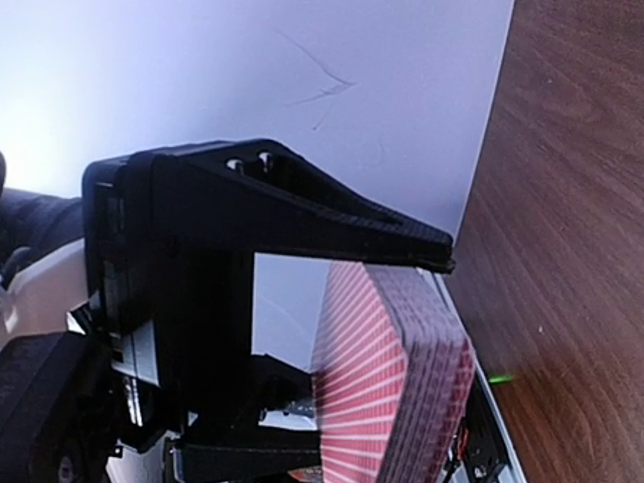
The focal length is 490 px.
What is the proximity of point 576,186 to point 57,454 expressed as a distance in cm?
35.0

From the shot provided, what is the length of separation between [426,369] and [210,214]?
67 millimetres

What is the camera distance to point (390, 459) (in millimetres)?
88

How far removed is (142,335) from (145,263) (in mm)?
22

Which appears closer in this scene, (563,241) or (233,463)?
(233,463)

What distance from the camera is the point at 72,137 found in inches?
20.88

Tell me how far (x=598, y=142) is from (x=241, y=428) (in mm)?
291

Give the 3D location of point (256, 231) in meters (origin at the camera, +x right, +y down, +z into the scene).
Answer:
(-0.017, -0.003, 0.123)

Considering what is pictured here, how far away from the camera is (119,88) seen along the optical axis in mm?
503

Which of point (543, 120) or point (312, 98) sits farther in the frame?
point (312, 98)

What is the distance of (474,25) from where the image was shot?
0.47 m

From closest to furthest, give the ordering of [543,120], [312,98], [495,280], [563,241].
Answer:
[563,241]
[543,120]
[495,280]
[312,98]

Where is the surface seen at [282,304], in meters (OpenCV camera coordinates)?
(-0.055, 0.088, 0.677)

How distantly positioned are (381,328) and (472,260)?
16.95 inches

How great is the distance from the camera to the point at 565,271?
1.088 feet

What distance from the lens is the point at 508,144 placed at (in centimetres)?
43.1

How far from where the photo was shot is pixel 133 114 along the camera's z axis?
522 millimetres

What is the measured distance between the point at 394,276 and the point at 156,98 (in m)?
0.47

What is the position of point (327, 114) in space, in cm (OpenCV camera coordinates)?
(0.5, -14.1, 53.5)

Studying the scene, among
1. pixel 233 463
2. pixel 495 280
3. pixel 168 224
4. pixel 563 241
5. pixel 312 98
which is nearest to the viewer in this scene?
pixel 168 224

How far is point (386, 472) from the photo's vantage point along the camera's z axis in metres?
0.09

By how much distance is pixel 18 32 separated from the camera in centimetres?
45.4

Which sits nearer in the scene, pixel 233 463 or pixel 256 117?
pixel 233 463
